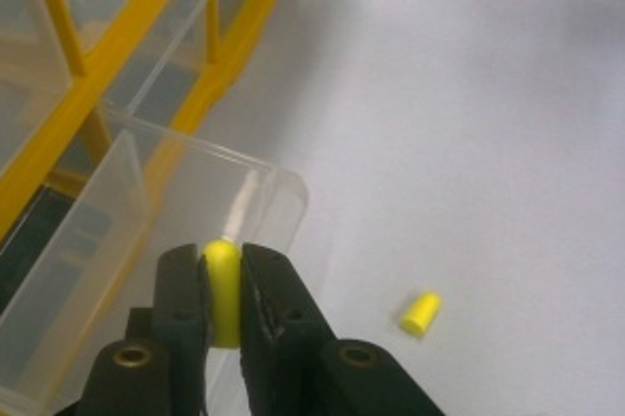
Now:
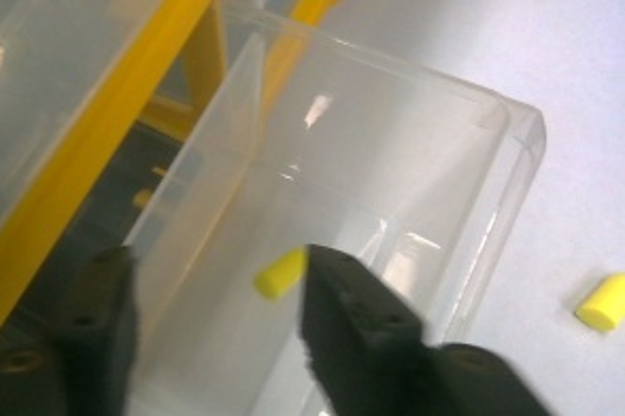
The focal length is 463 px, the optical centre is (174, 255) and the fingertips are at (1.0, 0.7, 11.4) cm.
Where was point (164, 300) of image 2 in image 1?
[79, 333]
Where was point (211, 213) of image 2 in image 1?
[117, 261]
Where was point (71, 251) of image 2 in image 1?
out of view
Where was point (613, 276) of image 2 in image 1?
[425, 295]
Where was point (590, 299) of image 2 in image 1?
[407, 312]
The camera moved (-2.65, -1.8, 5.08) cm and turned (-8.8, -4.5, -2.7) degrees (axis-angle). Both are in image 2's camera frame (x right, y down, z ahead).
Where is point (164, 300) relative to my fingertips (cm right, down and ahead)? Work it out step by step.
In image 1: (79, 333)
Lens distortion: small
With the camera's turn undone = (79, 333) rotated by (8.8, 4.5, 2.7) degrees = (116, 257)
Parallax in x = 116 - 164 = -48 px
Pixels from centre = 116 - 174 = -58 px
Depth = (focal length * move right - pixels from centre * move ahead) / parallax = (463 * (-2.65) - (-58) * 5.08) / (-48) = (-1226.95 - (-294.64)) / (-48) = -932.31 / (-48) = 19.4 cm
Right of the camera = (x - centre x) * depth / focal length = (164 - 174) * 19.4 / 463 = -0.4 cm
Down from the camera = (y - centre y) * depth / focal length = (300 - 255) * 19.4 / 463 = 1.9 cm
Offset = (right, down, depth) - fingertips = (-0.4, 1.9, 19.4) - (1.0, 0.7, 11.4) = (-1.4, 1.2, 8.0) cm
Would the fingertips close on that exact spot? no
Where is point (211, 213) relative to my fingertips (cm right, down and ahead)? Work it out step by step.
In image 1: (117, 261)
Lens distortion: small
With the camera's turn undone = (117, 261) rotated by (8.8, 4.5, 2.7) degrees = (155, 188)
Parallax in x = 155 - 211 = -56 px
Pixels from centre = 155 - 174 = -19 px
Depth = (focal length * move right - pixels from centre * move ahead) / parallax = (463 * (-2.65) - (-19) * 5.08) / (-56) = (-1226.95 - (-96.52)) / (-56) = -1130.43 / (-56) = 20.2 cm
Right of the camera = (x - centre x) * depth / focal length = (211 - 174) * 20.2 / 463 = 1.6 cm
Down from the camera = (y - centre y) * depth / focal length = (213 - 255) * 20.2 / 463 = -1.8 cm
Offset = (right, down, depth) - fingertips = (1.6, -1.8, 20.2) - (1.0, 0.7, 11.4) = (0.6, -2.5, 8.8) cm
Would the fingertips close on that exact spot? no
